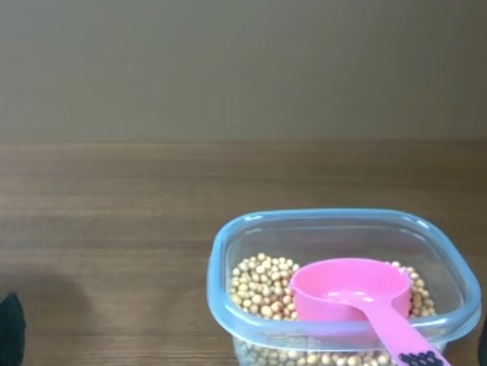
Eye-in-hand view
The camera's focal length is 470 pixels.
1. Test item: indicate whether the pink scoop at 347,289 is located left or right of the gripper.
Right.
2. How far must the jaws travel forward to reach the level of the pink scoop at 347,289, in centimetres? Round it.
Around 18 centimetres.
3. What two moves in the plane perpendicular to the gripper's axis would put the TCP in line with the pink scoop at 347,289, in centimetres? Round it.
Right by 6 centimetres, then down by 15 centimetres.
